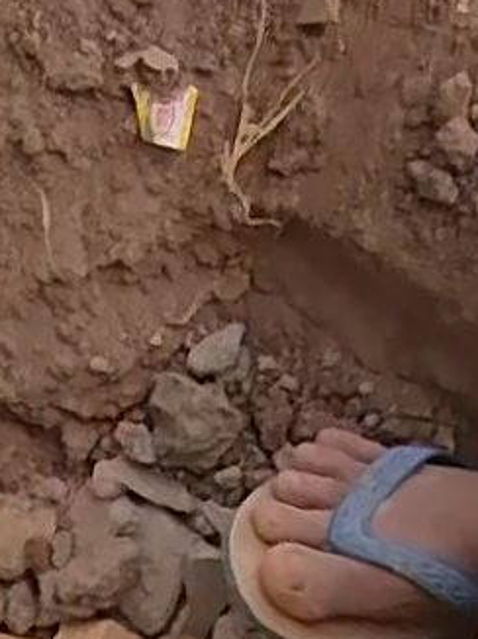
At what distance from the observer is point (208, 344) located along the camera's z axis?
0.673m

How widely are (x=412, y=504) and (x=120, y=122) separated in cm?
25.2

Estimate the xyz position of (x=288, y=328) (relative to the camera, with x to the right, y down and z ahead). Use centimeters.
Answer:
(3.0, 0.5, 68.7)

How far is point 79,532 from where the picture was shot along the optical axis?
0.706m

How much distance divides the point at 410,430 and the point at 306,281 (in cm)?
10.8

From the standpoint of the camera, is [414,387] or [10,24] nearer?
[10,24]

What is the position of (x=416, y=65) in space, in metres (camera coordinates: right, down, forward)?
(0.094, -0.135, 0.601)

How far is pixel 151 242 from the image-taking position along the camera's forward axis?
25.09 inches

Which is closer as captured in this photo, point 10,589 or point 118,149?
point 118,149

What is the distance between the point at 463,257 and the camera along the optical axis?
615 mm

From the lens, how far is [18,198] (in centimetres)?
62.0

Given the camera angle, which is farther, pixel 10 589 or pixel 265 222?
pixel 10 589

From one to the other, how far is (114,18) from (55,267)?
0.143m

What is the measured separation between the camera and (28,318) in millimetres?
646

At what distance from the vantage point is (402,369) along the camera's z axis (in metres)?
0.681

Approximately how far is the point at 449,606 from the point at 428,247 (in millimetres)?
184

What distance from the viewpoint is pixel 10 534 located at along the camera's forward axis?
0.699 meters

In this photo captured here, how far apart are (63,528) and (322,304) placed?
21.3cm

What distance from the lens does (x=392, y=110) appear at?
0.608 metres

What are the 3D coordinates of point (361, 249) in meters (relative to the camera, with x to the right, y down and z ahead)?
(0.067, -0.039, 0.627)

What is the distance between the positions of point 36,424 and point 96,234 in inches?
5.70
